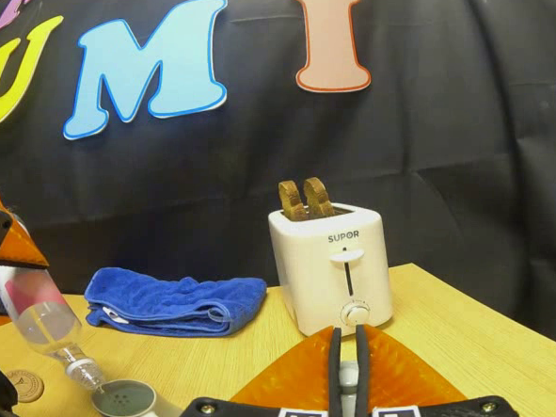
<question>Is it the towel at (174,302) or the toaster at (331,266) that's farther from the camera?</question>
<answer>the towel</answer>
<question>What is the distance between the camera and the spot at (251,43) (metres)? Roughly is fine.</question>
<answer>0.51m</answer>
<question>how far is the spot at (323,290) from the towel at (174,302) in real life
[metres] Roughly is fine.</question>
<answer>0.27m</answer>
